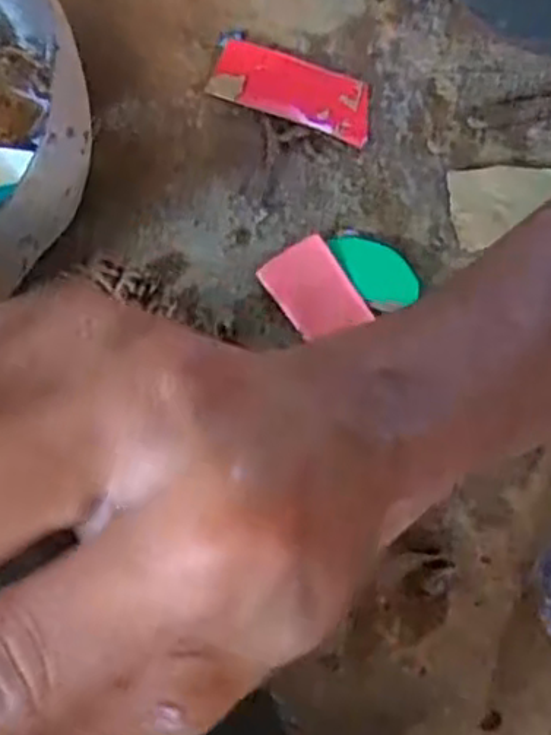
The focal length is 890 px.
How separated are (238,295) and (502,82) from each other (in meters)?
0.24

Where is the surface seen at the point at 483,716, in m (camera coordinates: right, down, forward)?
(0.110, 0.185, 0.515)

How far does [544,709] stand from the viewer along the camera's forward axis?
519 mm

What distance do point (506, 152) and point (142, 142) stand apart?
0.786 feet

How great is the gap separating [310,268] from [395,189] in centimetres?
8.2

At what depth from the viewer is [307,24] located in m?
0.60

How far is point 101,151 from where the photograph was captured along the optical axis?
55.5cm

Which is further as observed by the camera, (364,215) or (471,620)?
(364,215)

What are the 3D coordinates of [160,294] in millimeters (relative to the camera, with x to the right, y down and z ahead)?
(-72, -46, 545)

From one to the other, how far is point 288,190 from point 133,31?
15.6 centimetres

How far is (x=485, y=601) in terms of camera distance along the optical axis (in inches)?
20.52

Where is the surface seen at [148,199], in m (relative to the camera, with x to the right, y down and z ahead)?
(-0.082, -0.109, 0.561)

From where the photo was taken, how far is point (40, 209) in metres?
0.45

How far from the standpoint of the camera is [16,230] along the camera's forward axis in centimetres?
44.3

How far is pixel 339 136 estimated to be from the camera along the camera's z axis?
577 millimetres

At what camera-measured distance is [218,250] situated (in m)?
0.56

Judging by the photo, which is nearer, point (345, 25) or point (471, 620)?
point (471, 620)

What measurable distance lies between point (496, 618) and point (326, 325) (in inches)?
7.44

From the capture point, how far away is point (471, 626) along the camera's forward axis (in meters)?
0.52

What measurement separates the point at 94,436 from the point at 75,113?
0.34 meters
